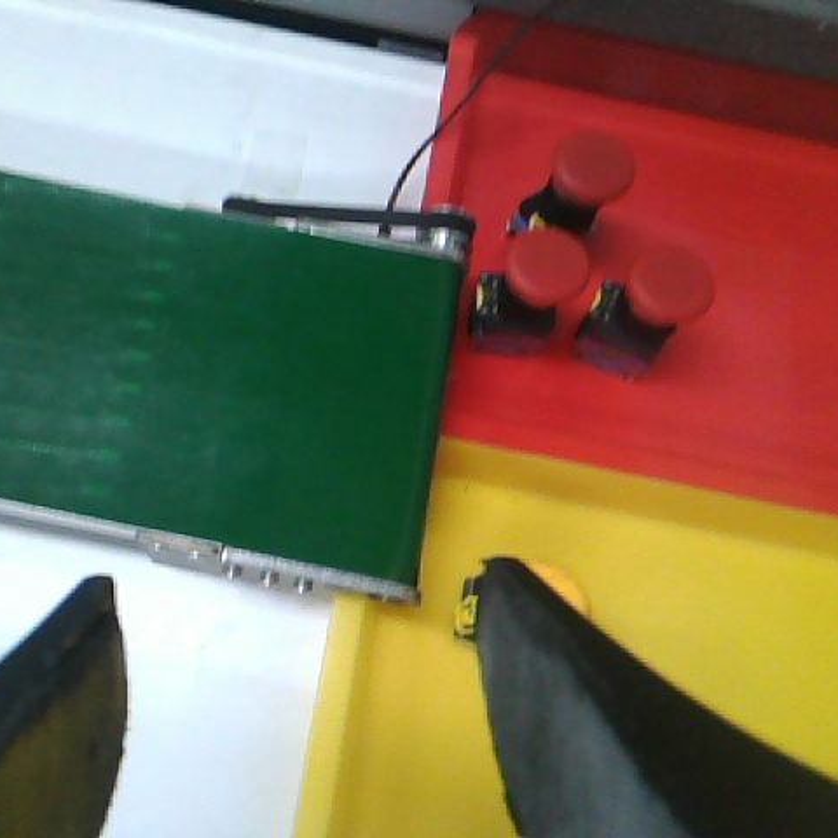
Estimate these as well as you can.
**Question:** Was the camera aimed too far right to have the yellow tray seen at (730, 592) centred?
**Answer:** no

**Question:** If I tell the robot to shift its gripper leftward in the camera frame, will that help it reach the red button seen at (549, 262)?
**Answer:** no

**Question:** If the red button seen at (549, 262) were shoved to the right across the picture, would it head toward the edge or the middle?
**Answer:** the edge

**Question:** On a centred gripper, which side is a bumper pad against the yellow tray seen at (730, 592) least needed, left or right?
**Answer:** left

